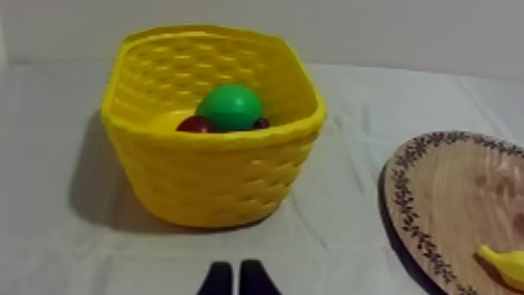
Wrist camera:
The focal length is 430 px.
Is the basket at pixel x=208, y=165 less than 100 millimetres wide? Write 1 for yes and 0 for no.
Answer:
0
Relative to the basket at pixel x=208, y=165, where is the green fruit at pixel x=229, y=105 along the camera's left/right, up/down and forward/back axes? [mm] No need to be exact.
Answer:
Right 16 millimetres, up 62 millimetres, forward 127 millimetres.
